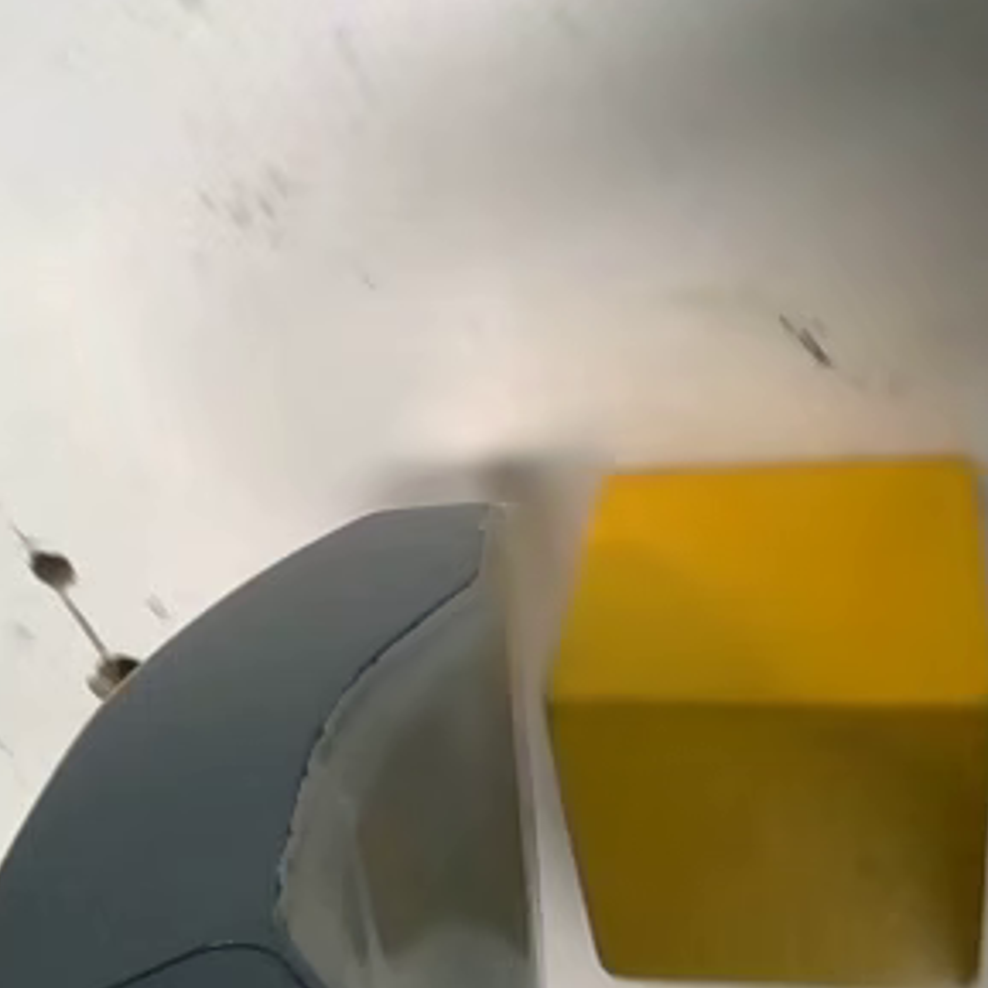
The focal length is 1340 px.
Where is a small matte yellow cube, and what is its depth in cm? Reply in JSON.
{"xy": [774, 671], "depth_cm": 11.4}
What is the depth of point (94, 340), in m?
0.153
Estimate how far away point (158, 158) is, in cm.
13.8
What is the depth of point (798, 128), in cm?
12.4
